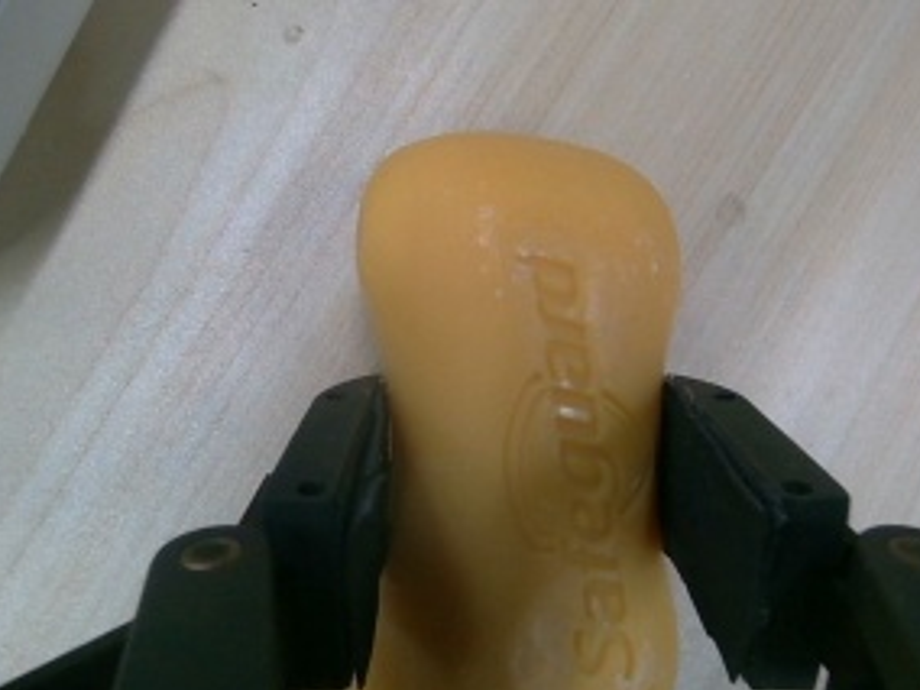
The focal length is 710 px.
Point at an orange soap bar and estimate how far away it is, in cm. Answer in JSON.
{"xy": [519, 254], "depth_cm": 8.0}
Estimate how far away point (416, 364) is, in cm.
8.5
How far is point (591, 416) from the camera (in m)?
0.08
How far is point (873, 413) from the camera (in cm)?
14.0
